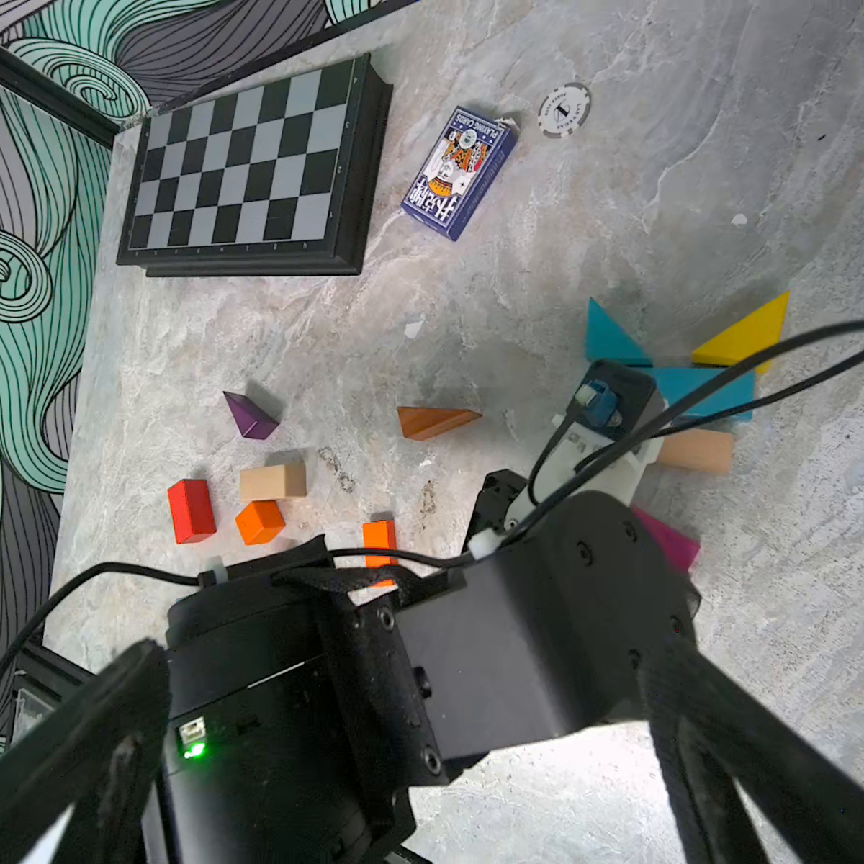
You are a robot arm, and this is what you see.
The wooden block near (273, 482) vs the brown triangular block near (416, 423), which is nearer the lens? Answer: the brown triangular block
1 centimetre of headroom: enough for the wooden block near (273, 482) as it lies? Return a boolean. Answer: false
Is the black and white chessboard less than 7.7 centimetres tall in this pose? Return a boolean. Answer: true
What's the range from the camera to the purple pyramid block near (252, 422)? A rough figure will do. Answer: 47 centimetres
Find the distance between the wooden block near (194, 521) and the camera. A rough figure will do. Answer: 50 centimetres
